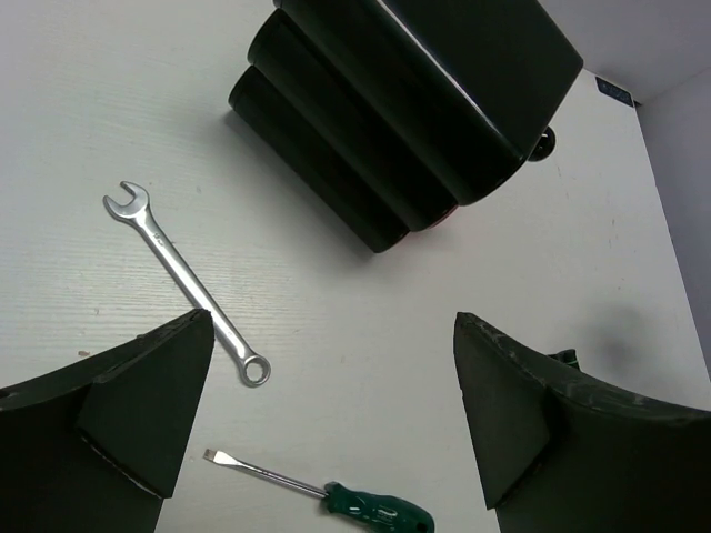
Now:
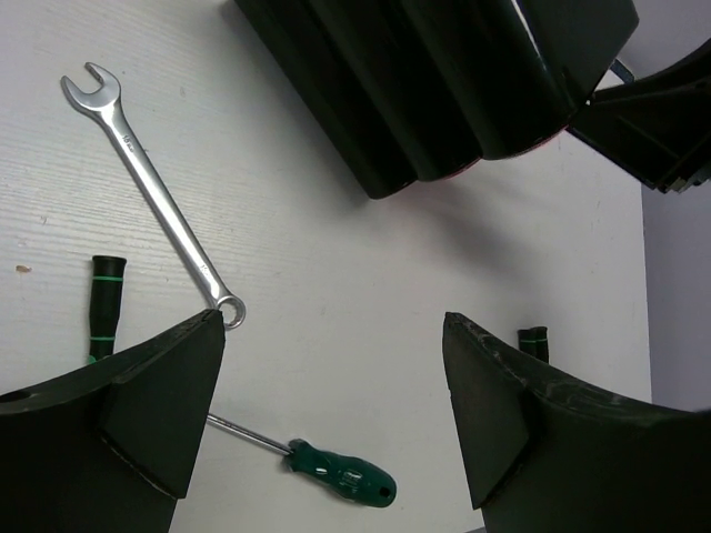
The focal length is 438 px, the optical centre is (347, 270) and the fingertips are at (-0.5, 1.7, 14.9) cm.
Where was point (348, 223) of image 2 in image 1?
[357, 277]
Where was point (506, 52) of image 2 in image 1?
[453, 118]
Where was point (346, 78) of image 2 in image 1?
[333, 157]
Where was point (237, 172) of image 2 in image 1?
[251, 248]
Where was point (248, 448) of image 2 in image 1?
[286, 493]
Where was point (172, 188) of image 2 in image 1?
[197, 270]
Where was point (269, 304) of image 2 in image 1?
[292, 359]
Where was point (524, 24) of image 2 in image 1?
[464, 94]
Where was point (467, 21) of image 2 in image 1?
[416, 100]
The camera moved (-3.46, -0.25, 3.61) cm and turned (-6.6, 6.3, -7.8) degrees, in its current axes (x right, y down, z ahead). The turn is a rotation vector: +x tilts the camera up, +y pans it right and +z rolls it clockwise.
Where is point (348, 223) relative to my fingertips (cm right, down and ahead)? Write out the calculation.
In image 1: (357, 277)
Lens distortion: small
Without the rotation = (357, 277) rotated by (6.6, -6.3, 7.8) degrees = (311, 224)
Disparity in x = 311 − 348 = -37 px
Pixels from centre = 311 − 347 = -36 px
Depth = (focal length × move right − pixels from centre × move ahead) / disparity = (438 × (-3.46) − (-36) × 3.61) / (-37) = (-1515.48 − (-129.96)) / (-37) = -1385.52 / (-37) = 37.4 cm
Right of the camera = (x − centre x) × depth / focal length = (348 − 347) × 37.4 / 438 = 0.1 cm
Down from the camera = (y − centre y) × depth / focal length = (223 − 270) × 37.4 / 438 = -4.0 cm
Offset = (right, down, depth) − fingertips = (0.1, -4.0, 37.4) − (-0.5, 1.7, 14.9) = (0.6, -5.7, 22.5) cm
Between the fingers? no
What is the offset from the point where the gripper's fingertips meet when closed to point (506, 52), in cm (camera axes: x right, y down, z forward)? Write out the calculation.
In image 1: (453, 118)
Lens distortion: small
Without the rotation = (453, 118) rotated by (6.6, -6.3, 7.8) degrees = (430, 77)
Disparity in x = 430 − 506 = -76 px
Pixels from centre = 430 − 347 = 83 px
Depth = (focal length × move right − pixels from centre × move ahead) / disparity = (438 × (-3.46) − 83 × 3.61) / (-76) = (-1515.48 − 299.63) / (-76) = -1815.11 / (-76) = 23.9 cm
Right of the camera ≈ 8.8 cm
Down from the camera ≈ -12.1 cm
Offset = (right, down, depth) − fingertips = (8.8, -12.1, 23.9) − (-0.5, 1.7, 14.9) = (9.3, -13.8, 9.0) cm
Between the fingers? no
